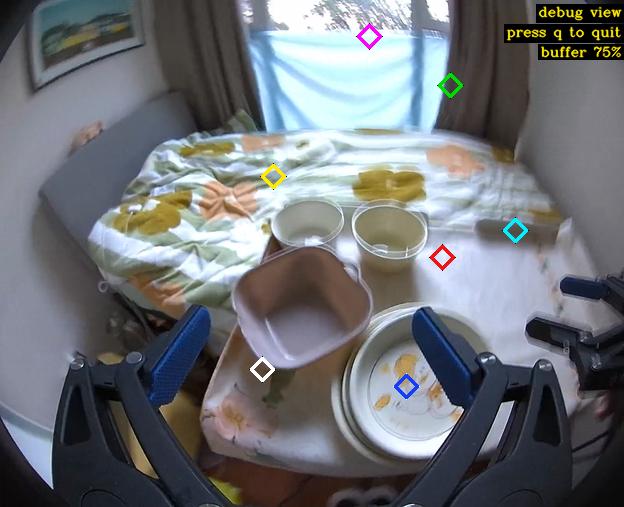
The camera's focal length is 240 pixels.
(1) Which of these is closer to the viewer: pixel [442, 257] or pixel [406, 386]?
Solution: Pixel [406, 386]
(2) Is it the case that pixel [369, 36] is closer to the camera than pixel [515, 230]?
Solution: Nope
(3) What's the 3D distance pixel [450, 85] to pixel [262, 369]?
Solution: 146.8 cm
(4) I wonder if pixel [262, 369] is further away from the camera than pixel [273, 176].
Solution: Nope
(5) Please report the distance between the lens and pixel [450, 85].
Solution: 95.9 cm
